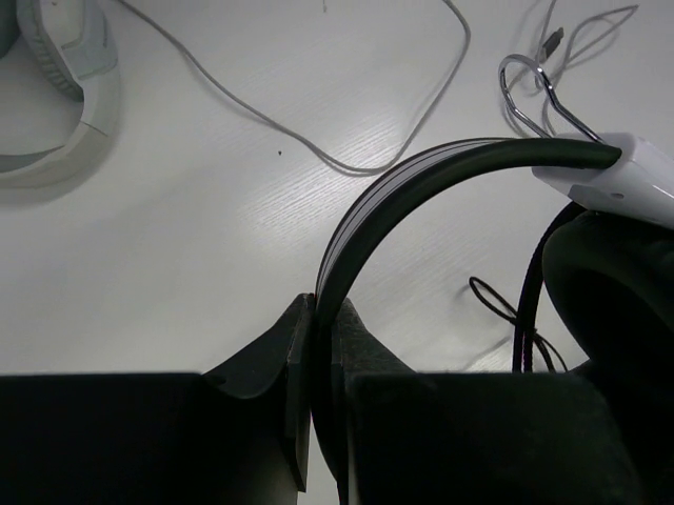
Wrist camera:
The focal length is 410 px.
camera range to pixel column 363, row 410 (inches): 1.3
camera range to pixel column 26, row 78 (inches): 16.0
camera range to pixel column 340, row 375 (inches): 3.0
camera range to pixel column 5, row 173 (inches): 13.8
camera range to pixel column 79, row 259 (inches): 15.3
